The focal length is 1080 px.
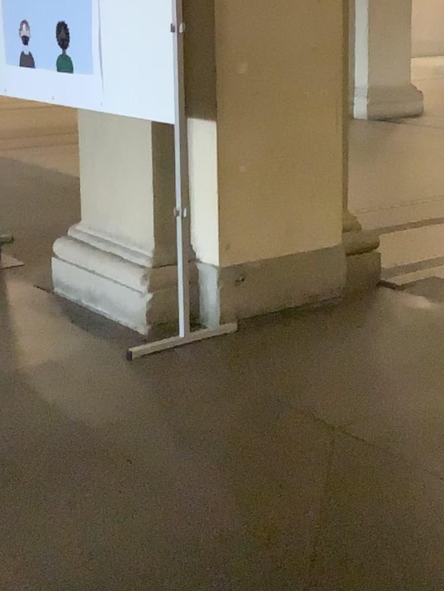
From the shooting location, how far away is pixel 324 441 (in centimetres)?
287

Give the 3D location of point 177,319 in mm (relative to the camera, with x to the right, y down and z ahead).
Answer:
(-149, 77, 3701)

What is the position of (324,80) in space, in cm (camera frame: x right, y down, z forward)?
(37, -78, 387)

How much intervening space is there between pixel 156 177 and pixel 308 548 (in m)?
1.65

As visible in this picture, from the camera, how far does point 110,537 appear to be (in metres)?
2.43

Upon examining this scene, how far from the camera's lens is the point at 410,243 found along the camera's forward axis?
4.78 m

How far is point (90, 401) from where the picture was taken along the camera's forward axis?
10.5ft

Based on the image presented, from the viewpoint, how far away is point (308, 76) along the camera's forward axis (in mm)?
3831

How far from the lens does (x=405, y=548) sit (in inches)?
92.1

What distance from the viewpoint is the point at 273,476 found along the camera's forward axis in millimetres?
2686

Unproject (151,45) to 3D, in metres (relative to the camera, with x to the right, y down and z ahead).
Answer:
(-0.24, -0.85, 3.67)

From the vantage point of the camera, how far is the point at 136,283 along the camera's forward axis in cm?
386

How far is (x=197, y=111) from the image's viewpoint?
375 centimetres
